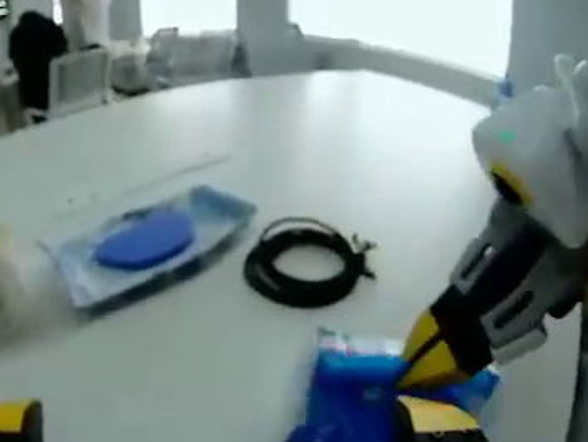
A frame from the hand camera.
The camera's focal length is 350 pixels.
How far does the spot at pixel 469,437 lie from the point of view of this shot?
Answer: 0.08m.
What distance is there between the spot at pixel 115,27 and the spot at pixel 145,57?
Answer: 2.26m.
Distance of the spot at pixel 185,15 from the lens?
Answer: 3.24m.
i need the depth for the spot at pixel 367,205
Answer: 0.46m.
Can you see whether the spot at pixel 115,27 or the spot at pixel 462,205 is farther from the camera?
Answer: The spot at pixel 115,27.
Of the spot at pixel 147,0 and the spot at pixel 145,57, which one is farther from the camera?
Answer: The spot at pixel 147,0.
What distance is there between the spot at pixel 185,15 and the spot at pixel 147,0?
Answer: 0.78m.
